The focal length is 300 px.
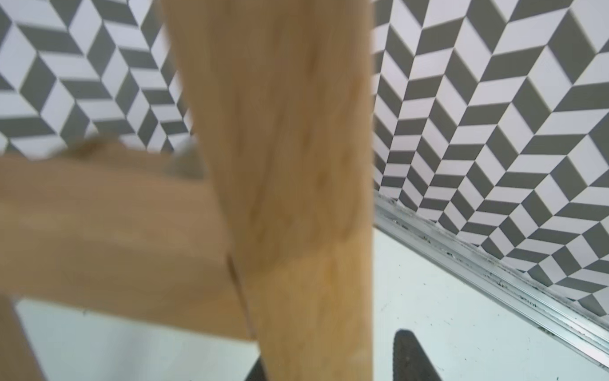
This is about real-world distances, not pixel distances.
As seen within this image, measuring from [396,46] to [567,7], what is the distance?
0.11 meters

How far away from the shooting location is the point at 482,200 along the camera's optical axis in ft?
1.05

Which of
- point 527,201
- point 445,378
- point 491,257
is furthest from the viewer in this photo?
point 491,257

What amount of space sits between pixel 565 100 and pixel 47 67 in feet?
1.27

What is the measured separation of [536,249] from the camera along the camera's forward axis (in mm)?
321

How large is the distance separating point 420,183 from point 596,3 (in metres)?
0.21

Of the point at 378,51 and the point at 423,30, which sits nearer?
the point at 423,30

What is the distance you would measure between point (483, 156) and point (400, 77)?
0.355ft

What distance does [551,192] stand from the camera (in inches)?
10.52

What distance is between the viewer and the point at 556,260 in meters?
0.32

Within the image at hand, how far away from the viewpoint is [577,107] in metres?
0.20

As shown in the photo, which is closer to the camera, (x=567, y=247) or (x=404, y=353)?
(x=404, y=353)

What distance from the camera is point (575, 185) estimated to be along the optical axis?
249mm

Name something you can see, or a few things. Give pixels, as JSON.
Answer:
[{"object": "squared blond easel leg", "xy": [291, 178]}]

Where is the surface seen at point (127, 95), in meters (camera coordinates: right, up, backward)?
(-0.177, 0.089, -0.299)

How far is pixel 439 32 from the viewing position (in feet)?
0.72

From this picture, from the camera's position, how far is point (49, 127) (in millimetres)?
256

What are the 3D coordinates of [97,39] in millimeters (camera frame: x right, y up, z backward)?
(-175, 119, -250)
